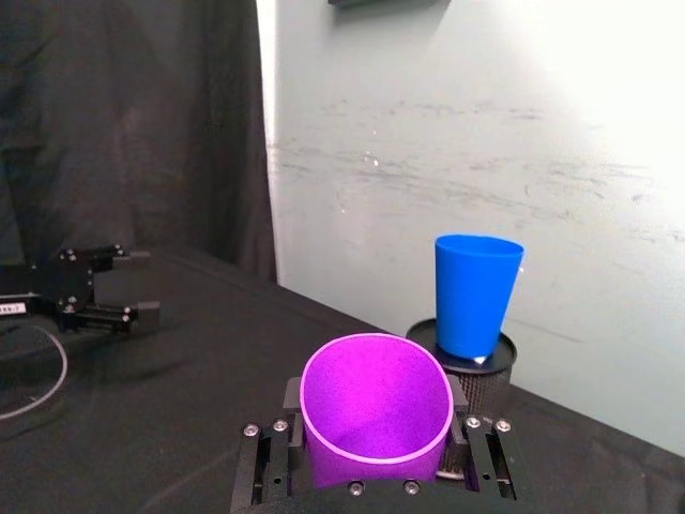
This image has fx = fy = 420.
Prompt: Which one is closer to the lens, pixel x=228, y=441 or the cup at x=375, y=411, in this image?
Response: cup at x=375, y=411

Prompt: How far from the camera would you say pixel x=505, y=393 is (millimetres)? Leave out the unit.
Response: 316

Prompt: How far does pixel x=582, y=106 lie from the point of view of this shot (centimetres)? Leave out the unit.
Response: 58.2

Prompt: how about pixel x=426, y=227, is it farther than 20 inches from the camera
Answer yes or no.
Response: Yes

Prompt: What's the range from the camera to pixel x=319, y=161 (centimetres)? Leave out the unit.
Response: 97.7

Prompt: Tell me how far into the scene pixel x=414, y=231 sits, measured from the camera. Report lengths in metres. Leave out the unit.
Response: 0.829

